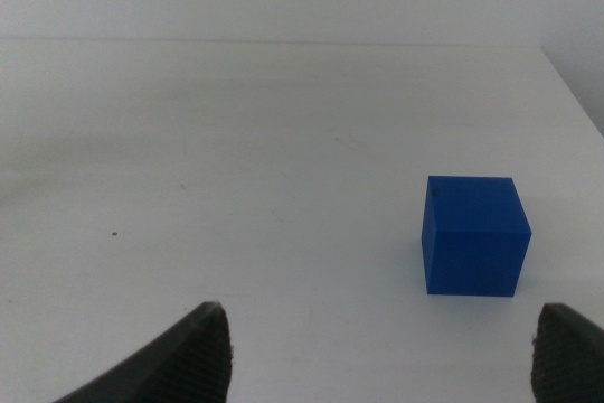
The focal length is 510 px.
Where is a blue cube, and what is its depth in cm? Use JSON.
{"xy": [475, 225], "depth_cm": 27.4}
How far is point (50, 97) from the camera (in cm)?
48.3
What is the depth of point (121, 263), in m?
0.320
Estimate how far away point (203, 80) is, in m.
0.524
